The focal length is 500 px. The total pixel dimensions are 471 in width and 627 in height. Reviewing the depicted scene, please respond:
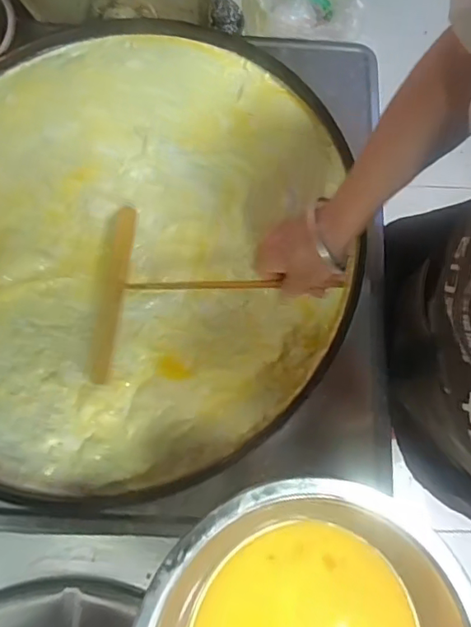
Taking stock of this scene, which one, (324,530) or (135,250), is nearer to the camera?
(324,530)

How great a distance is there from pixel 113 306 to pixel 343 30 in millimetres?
1063

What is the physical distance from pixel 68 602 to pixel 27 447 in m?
0.27

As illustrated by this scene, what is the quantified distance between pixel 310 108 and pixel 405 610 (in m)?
0.47

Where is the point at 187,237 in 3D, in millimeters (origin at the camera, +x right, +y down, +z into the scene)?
(-52, -92, 564)

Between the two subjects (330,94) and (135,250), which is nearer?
(135,250)

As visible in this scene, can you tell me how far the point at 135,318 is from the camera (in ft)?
1.84

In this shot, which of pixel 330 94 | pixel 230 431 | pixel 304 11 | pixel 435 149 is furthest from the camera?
pixel 304 11

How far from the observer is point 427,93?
1.083 ft

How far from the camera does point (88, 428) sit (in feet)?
1.81

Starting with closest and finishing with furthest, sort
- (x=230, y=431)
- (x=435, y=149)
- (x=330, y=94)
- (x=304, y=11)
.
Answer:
(x=435, y=149), (x=230, y=431), (x=330, y=94), (x=304, y=11)

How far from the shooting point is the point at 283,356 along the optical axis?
549 mm

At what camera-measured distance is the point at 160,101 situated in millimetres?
591

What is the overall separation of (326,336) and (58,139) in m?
0.39

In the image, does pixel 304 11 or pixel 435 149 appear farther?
pixel 304 11

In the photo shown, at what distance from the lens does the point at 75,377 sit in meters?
0.56

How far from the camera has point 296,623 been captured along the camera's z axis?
36.7 centimetres

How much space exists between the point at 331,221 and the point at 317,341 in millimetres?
180

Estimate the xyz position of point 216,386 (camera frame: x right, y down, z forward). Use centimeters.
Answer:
(-1.5, 6.2, 54.8)

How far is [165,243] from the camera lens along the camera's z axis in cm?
56.6

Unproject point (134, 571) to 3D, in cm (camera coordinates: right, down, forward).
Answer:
(-11.6, 29.2, 74.0)

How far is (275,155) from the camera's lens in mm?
570

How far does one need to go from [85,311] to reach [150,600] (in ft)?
0.99
